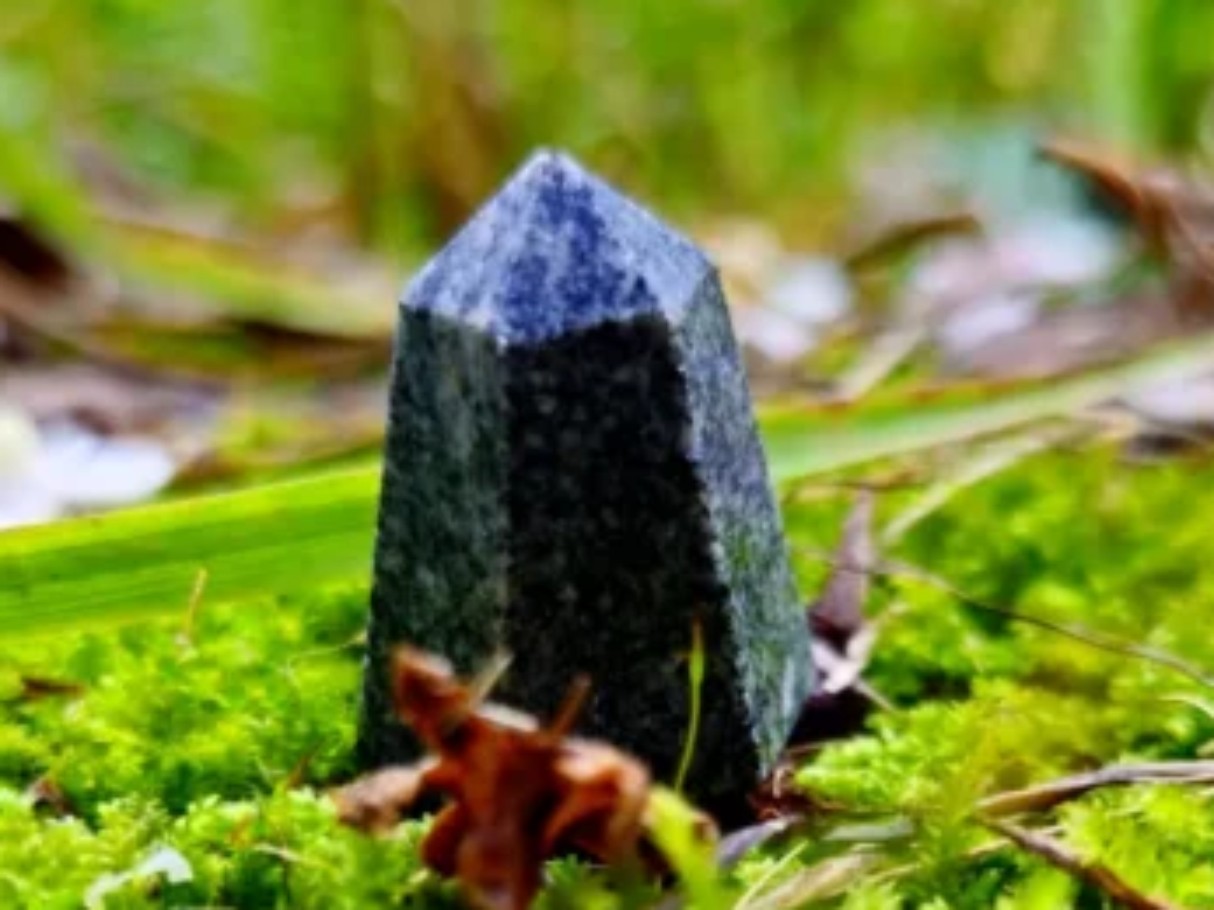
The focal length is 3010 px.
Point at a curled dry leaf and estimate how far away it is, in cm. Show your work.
Location: (502, 789)
Edge pixels: (376, 771), (645, 848)
Size in the image = √((645 − 376)² + (848 − 771)²) = 280 px
Physical size ≈ 2.1 cm
Depth = focal length × physical size / size in the image = 3010 × 2.1 / 280 = 22.6 cm
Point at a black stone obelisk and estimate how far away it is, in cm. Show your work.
Location: (586, 488)
Edge pixels: (509, 187), (697, 796)
Size in the image = √((697 − 509)² + (796 − 187)²) = 637 px
Physical size ≈ 5.2 cm
Depth = focal length × physical size / size in the image = 3010 × 5.2 / 637 = 24.6 cm
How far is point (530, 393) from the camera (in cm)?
23.8
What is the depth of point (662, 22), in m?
0.522
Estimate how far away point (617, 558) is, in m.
0.245
